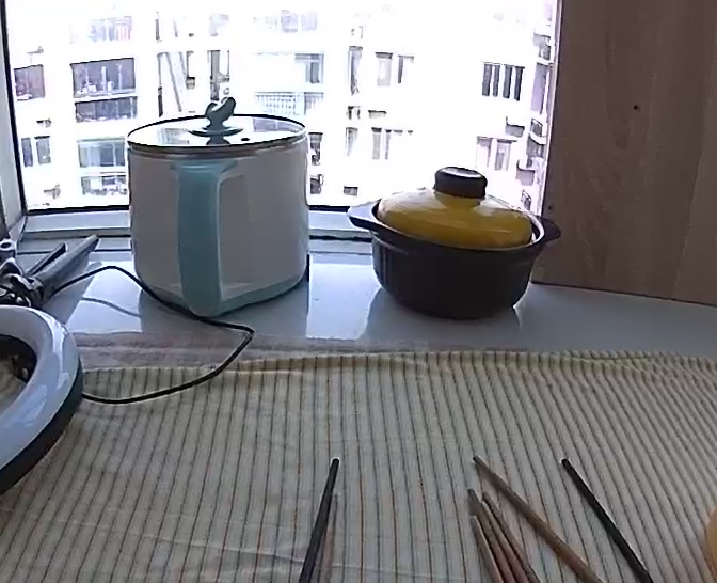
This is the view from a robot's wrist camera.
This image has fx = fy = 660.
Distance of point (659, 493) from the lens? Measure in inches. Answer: Depth: 15.2 in.
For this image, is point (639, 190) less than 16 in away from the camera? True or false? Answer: False
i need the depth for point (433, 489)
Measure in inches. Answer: Maybe 14.9 in.
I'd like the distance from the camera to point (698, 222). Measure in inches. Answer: I'd say 26.2 in.
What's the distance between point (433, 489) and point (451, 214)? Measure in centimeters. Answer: Approximately 27.1 cm.
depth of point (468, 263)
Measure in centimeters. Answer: The depth is 55.5 cm.
